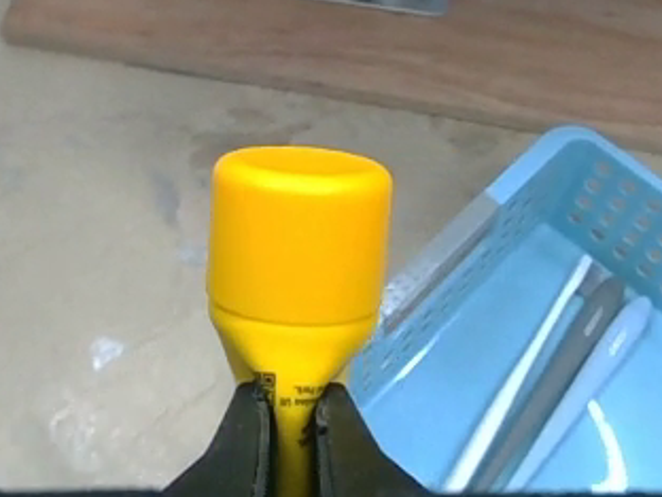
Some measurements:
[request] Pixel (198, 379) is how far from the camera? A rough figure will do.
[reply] Approximately 48 cm.
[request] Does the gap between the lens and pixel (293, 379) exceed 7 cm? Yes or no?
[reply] yes
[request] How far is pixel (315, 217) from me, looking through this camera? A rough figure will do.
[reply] About 13 cm from the camera.
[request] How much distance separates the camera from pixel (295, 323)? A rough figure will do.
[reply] About 14 cm from the camera.
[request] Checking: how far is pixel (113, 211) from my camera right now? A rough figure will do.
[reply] Close to 52 cm.
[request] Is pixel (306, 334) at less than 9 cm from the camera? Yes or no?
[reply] no
